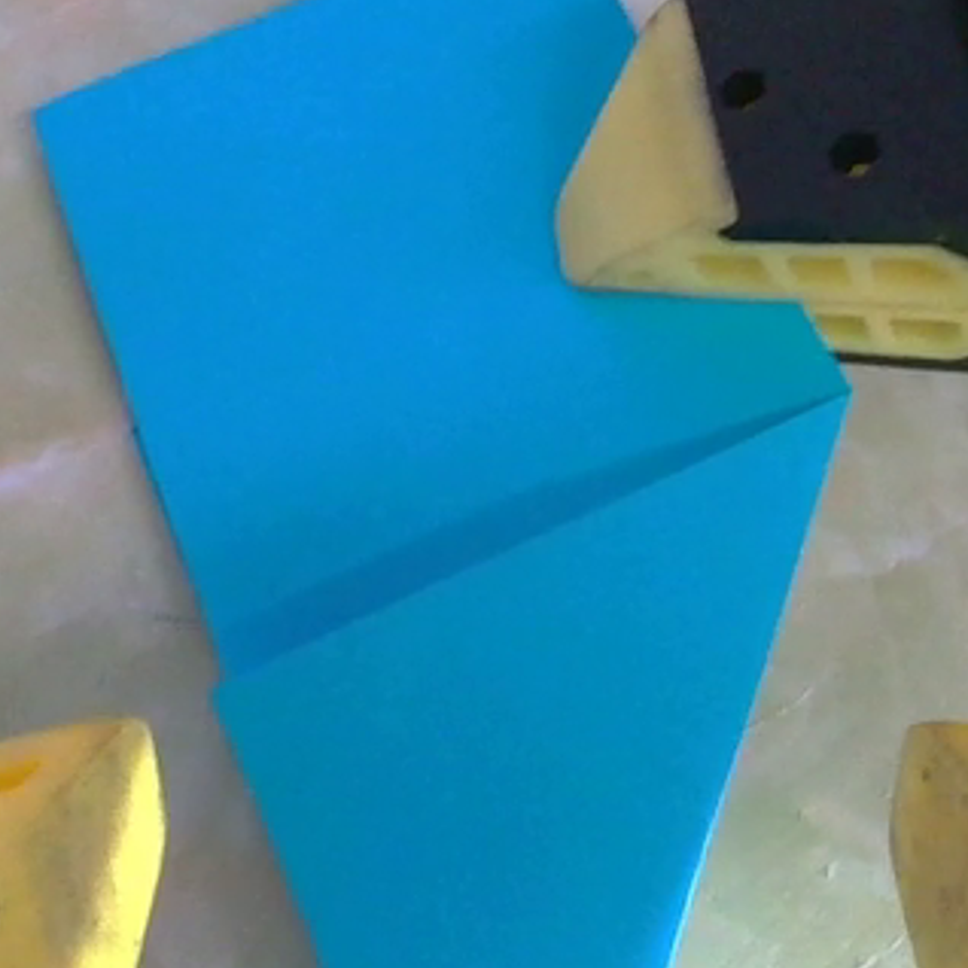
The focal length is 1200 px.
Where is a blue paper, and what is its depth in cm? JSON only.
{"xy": [488, 768], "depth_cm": 15.4}
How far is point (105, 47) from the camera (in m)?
0.22
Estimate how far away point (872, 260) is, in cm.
14.4
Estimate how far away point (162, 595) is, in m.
0.18
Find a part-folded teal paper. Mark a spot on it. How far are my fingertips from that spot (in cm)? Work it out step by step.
Where the fingertips would meet: at (525, 708), depth ≈ 9.5 cm
Part-folded teal paper: at (406, 433), depth ≈ 17.5 cm
Ahead = object depth − fingertip depth = 17.5 − 9.5 = 8.0 cm
Right of the fingertips ≈ -1.6 cm
Down from the fingertips ≈ -1.5 cm
Straight-line distance = √(ahead² + right² + down²) = √(8.0² + (-1.6)² + (-1.5)²) = 8.3 cm
